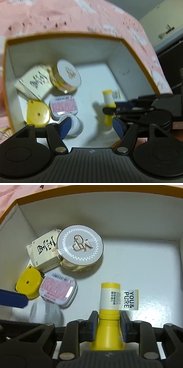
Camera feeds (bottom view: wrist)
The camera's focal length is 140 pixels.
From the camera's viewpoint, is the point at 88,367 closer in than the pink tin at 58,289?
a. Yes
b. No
a. Yes
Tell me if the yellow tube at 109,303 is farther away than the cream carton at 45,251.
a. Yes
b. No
b. No
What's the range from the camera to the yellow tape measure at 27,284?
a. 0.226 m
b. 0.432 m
a. 0.226 m
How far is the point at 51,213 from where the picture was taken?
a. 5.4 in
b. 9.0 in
b. 9.0 in
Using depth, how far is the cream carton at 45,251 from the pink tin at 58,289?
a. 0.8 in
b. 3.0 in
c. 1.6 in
b. 3.0 in
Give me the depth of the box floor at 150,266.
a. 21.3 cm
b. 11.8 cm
a. 21.3 cm
